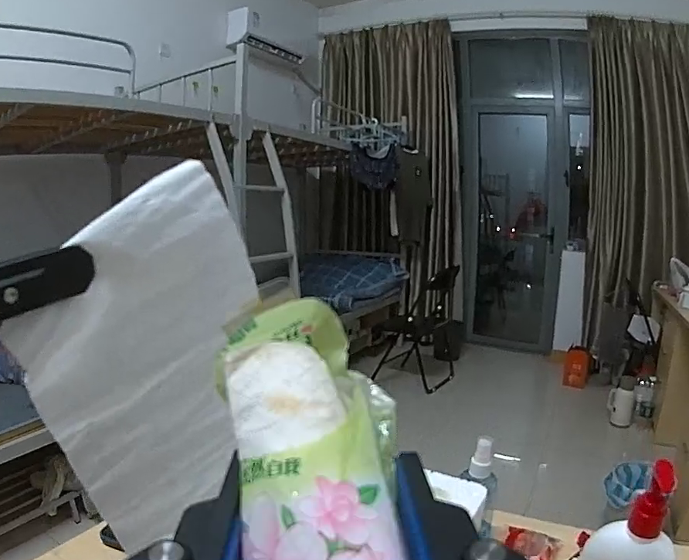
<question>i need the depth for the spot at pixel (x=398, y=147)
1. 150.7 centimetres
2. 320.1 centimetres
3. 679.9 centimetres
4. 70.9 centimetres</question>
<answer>2</answer>
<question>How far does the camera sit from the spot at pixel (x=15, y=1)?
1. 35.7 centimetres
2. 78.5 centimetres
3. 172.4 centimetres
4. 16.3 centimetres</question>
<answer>3</answer>
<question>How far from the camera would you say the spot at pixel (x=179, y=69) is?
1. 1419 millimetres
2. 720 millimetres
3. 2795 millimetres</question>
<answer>3</answer>
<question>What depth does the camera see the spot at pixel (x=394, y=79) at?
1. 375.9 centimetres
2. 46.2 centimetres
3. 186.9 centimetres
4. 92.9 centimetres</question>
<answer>1</answer>
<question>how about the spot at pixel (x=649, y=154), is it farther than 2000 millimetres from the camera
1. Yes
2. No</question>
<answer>1</answer>
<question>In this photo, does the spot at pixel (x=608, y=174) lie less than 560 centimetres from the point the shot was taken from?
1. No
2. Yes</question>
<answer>2</answer>
